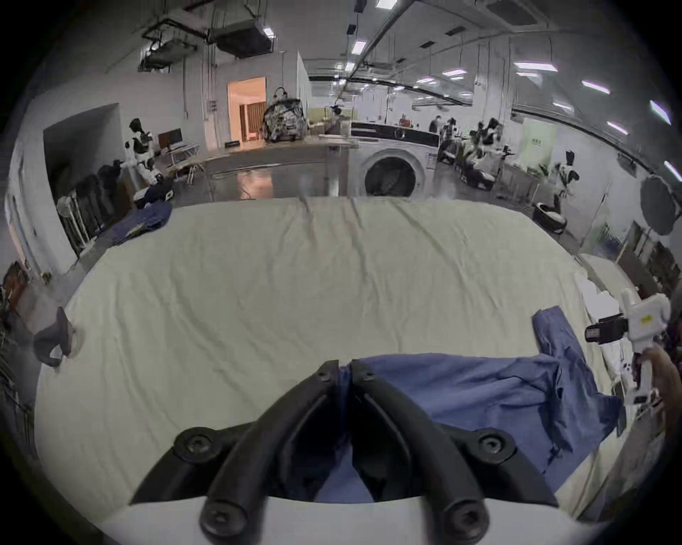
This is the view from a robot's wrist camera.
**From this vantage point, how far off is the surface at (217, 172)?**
96.8 centimeters

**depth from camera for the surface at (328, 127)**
96.3 centimeters

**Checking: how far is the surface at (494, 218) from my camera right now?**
66.9 centimeters

